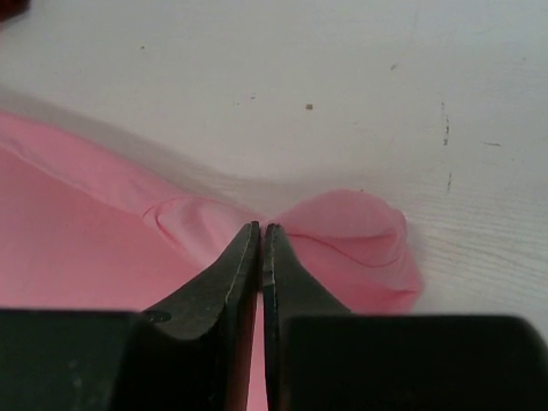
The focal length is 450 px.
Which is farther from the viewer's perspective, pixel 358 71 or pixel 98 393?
pixel 358 71

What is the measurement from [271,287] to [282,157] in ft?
0.93

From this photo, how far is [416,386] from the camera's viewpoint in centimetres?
3.2

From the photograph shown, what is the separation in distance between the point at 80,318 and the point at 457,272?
0.997ft

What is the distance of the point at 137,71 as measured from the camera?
0.46m

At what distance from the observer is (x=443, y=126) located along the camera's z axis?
1.060 ft

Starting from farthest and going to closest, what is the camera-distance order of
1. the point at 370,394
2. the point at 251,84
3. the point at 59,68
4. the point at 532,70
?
the point at 59,68, the point at 251,84, the point at 532,70, the point at 370,394

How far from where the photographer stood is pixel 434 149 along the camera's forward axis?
32.3 centimetres

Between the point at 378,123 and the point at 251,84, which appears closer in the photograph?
the point at 378,123

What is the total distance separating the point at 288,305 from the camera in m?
0.08

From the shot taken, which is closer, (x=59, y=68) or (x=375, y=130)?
(x=375, y=130)

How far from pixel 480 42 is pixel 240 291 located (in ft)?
1.02

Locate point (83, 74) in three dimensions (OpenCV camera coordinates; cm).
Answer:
(-21.2, -14.6, 49.7)

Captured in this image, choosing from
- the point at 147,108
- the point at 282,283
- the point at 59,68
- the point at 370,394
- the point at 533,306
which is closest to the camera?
the point at 370,394

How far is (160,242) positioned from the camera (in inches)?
16.12

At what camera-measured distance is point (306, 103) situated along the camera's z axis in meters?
0.37

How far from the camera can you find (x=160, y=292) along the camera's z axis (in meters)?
0.40

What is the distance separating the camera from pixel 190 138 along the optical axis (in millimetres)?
418

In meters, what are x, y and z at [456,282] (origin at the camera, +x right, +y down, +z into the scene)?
(0.123, 0.052, 0.302)

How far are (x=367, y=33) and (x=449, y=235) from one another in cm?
17.5

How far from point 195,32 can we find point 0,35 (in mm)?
315

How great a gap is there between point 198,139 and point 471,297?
0.26 meters

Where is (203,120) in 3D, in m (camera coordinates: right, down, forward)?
(-0.065, -0.079, 0.415)
